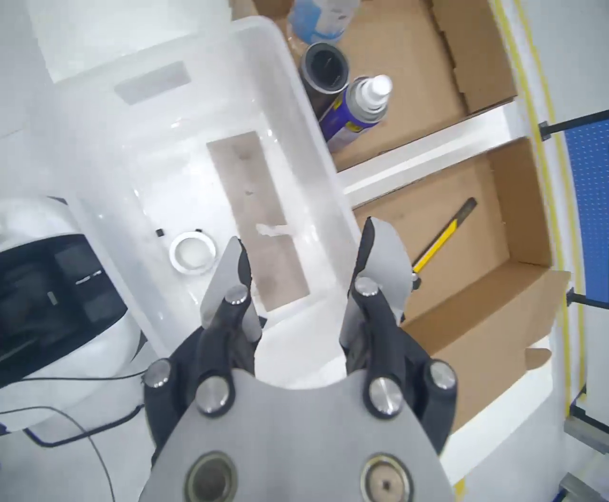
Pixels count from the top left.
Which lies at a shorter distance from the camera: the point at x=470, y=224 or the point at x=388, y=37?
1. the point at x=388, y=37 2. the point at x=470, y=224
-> 1. the point at x=388, y=37
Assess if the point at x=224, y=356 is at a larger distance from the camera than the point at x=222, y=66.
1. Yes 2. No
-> 2. No
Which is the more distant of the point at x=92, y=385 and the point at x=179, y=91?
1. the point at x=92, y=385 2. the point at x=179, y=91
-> 1. the point at x=92, y=385
